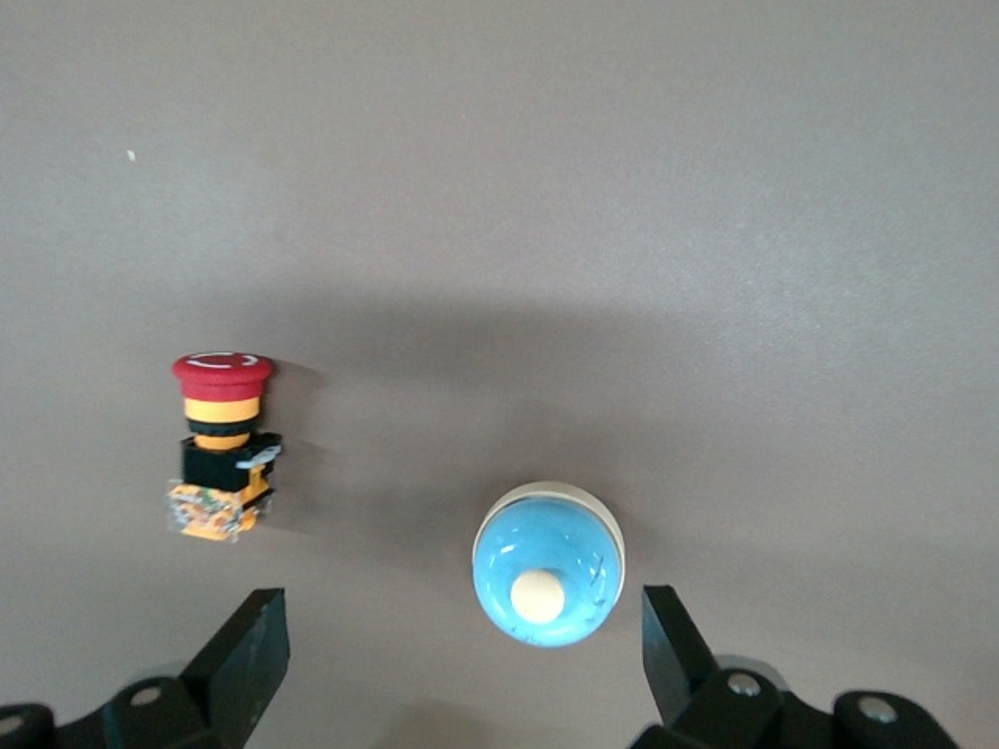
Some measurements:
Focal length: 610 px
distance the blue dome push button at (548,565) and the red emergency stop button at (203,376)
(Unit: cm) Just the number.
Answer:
15.6
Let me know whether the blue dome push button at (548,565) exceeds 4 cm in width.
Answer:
Yes
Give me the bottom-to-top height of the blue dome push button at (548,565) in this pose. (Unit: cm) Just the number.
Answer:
4.1
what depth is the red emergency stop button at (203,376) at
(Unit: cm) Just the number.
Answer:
24.3
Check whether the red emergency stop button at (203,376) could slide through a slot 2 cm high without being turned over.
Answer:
No
